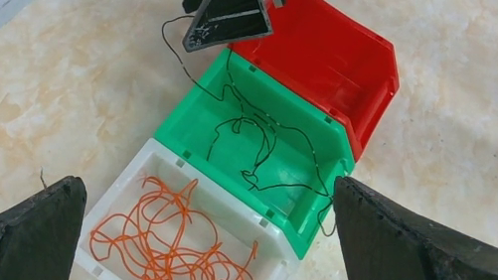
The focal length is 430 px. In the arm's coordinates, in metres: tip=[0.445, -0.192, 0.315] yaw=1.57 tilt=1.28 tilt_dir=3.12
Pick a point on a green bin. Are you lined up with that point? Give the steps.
Green bin: at (299, 230)
Going straight down, the gripper lands at: (184, 272)
Offset right in the image ≈ 0.107 m
Offset up in the image ≈ 0.035 m
Image right, in the arm's axes = (cos(yaw), sin(yaw)) = (cos(1.57), sin(1.57)) = (0.001, 1.000)
Image up, in the arm's axes = (-sin(yaw), cos(yaw)) = (-1.000, 0.001)
Move = offset right × image right + offset up × image up = 0.107 × (0.001, 1.000) + 0.035 × (-1.000, 0.001) = (-0.035, 0.107) m
Goal = tip + move = (0.445, -0.192) + (-0.035, 0.107) = (0.410, -0.085) m
Distance to move = √((-0.035)² + 0.107²) = 0.113 m
Lined up (within 0.02 m)? 0.113 ≥ 0.02, so no
